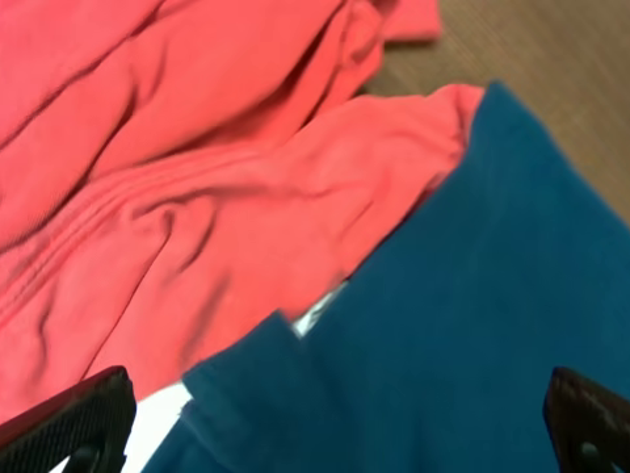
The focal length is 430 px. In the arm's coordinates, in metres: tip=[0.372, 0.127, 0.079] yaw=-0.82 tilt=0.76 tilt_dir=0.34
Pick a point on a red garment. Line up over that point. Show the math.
Red garment: at (139, 218)
Going straight down, the gripper lands at: (268, 364)
Offset right in the image ≈ -0.051 m
Offset up in the image ≈ 0.051 m
Image right, in the arm's axes = (cos(yaw), sin(yaw)) = (cos(-0.82), sin(-0.82)) = (0.682, -0.731)
Image up, in the arm's axes = (-sin(yaw), cos(yaw)) = (0.731, 0.682)
Move = offset right × image right + offset up × image up = -0.051 × (0.682, -0.731) + 0.051 × (0.731, 0.682) = (0.002, 0.072) m
Goal = tip + move = (0.372, 0.127) + (0.002, 0.072) = (0.374, 0.199) m
Distance to move = √(0.002² + 0.072²) = 0.072 m
Already lined up (within 0.02 m)? 0.072 ≥ 0.02, so no
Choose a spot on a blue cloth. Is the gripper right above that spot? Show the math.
Blue cloth: at (509, 288)
Going straight down, the gripper lands at: (268, 364)
Offset right in the image ≈ 0.135 m
Offset up in the image ≈ 0.037 m
Image right, in the arm's axes = (cos(yaw), sin(yaw)) = (cos(-0.82), sin(-0.82)) = (0.682, -0.731)
Image up, in the arm's axes = (-sin(yaw), cos(yaw)) = (0.731, 0.682)
Move = offset right × image right + offset up × image up = 0.135 × (0.682, -0.731) + 0.037 × (0.731, 0.682) = (0.119, -0.073) m
Goal = tip + move = (0.372, 0.127) + (0.119, -0.073) = (0.491, 0.054) m
Distance to move = √(0.119² + (-0.073)²) = 0.140 m
Lined up (within 0.02 m)? 0.140 ≥ 0.02, so no
